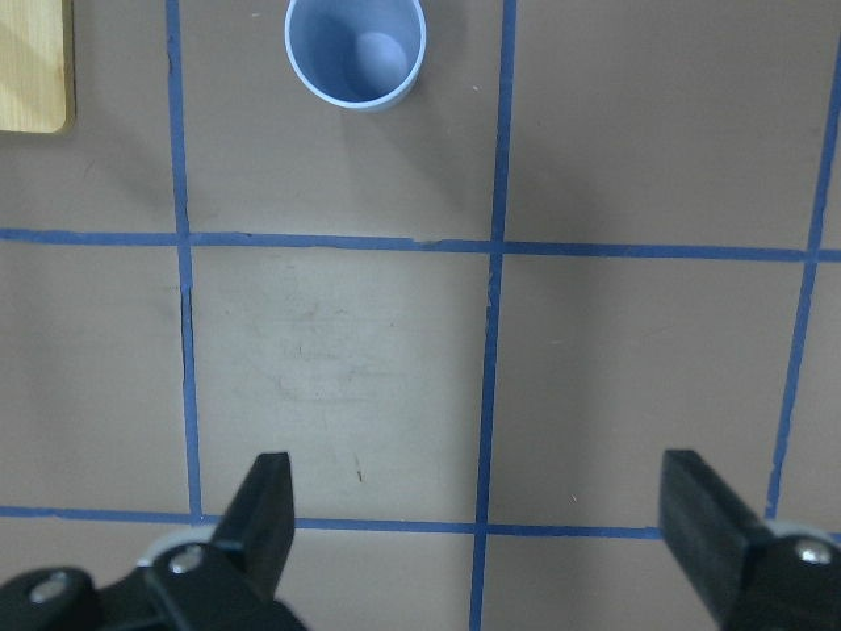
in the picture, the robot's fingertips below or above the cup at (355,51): below
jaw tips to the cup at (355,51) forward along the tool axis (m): 0.316
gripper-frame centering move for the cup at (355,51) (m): left 0.073 and up 0.163
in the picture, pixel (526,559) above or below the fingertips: below
